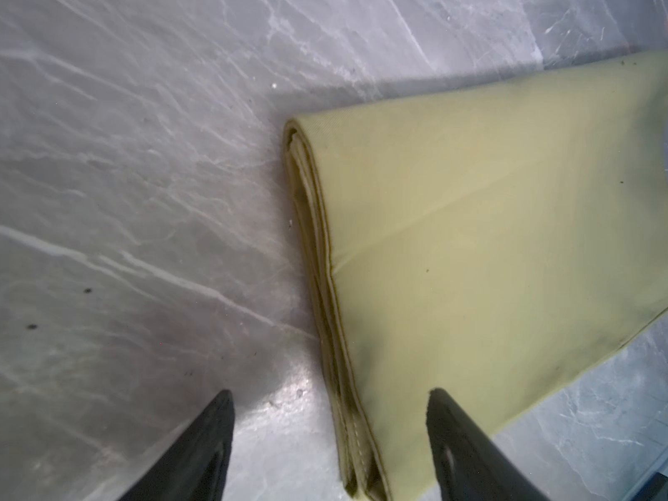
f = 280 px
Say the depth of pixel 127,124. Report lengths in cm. 9.3 cm.
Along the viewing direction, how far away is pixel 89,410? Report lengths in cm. 9.1 cm.
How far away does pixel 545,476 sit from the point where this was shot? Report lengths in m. 0.217 m.
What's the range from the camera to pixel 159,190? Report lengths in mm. 98 mm.
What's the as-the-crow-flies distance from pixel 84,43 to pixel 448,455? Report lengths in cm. 16.2 cm.
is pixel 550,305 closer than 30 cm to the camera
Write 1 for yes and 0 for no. 1
